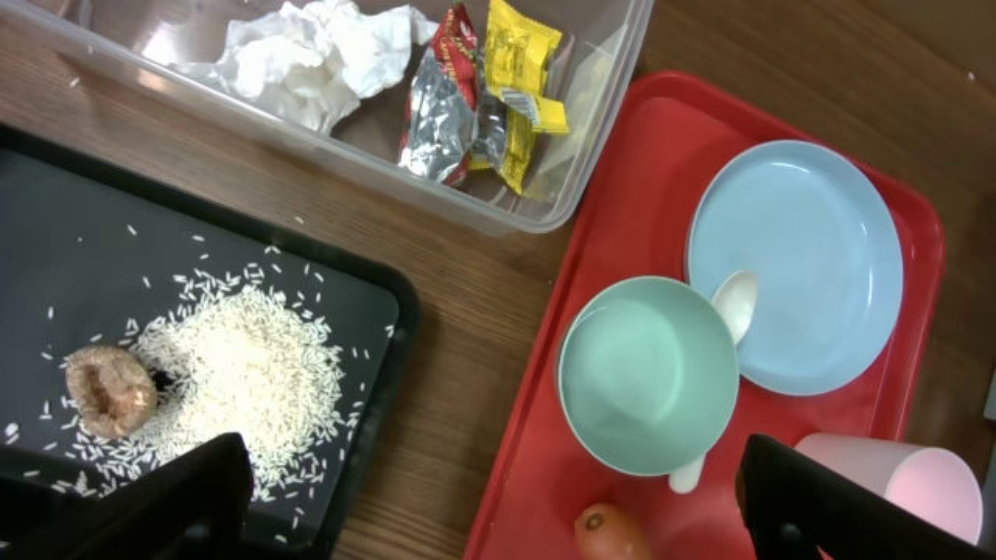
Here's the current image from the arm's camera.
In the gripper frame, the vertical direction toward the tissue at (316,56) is up.
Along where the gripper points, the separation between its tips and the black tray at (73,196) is 20.4 centimetres.
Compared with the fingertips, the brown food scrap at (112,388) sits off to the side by 20.2 centimetres left.
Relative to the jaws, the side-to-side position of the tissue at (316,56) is 9.6 centimetres left.
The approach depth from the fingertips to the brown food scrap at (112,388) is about 13.9 centimetres.
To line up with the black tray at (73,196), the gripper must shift left.
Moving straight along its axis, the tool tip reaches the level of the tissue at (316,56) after 21.8 centimetres.
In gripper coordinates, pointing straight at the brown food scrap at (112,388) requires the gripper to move down.
